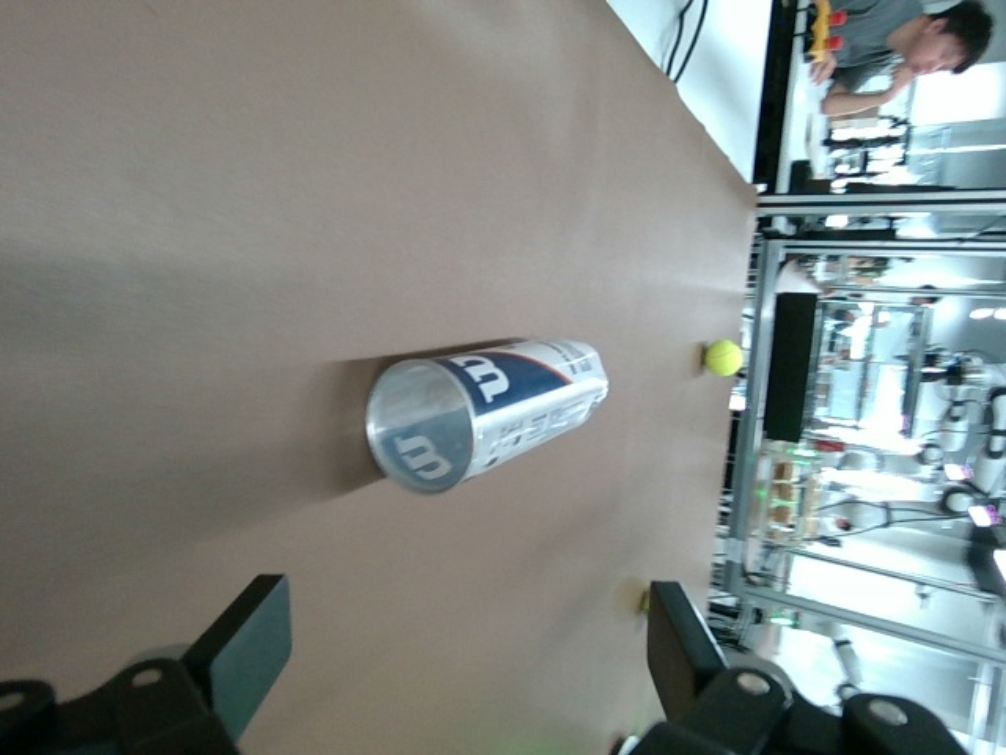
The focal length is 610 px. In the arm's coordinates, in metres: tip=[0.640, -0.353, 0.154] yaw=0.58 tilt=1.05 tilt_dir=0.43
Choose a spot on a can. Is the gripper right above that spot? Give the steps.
Can: pixel (448, 417)
Going straight down, the gripper lands at: (135, 501)
Gap right in the image ≈ 0.146 m
Gap up in the image ≈ 0.004 m
Image right, in the arm's axes = (cos(yaw), sin(yaw)) = (cos(0.58), sin(0.58)) = (0.836, 0.548)
Image up, in the arm's axes = (-sin(yaw), cos(yaw)) = (-0.548, 0.836)
Move = gap right * image right + gap up * image up = 0.146 * (0.836, 0.548) + 0.004 * (-0.548, 0.836) = (0.120, 0.083) m
Target = tip + move = (0.640, -0.353) + (0.120, 0.083) = (0.760, -0.270) m
Distance to move = sqrt(0.120^2 + 0.083^2) = 0.146 m
Lined up (within 0.02 m)? 0.146 >= 0.02, so no
